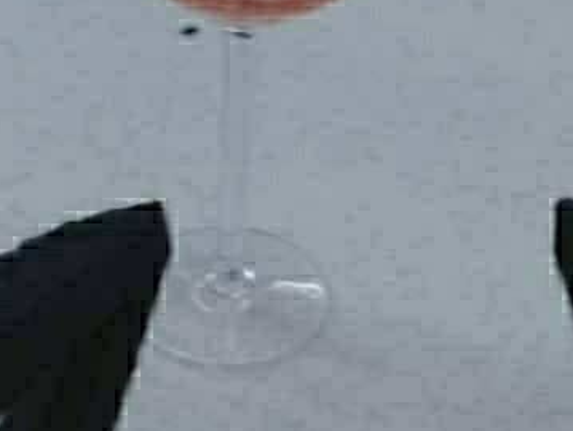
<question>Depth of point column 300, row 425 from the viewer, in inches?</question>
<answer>13.1 inches.</answer>
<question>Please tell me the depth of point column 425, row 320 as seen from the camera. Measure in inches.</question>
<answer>14.5 inches.</answer>
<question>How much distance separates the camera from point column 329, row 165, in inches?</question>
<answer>17.4 inches.</answer>
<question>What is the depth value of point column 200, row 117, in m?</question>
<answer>0.467 metres.</answer>
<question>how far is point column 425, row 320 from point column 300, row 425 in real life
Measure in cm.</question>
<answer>6.5 centimetres.</answer>
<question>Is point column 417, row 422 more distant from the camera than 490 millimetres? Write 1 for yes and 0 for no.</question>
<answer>0</answer>
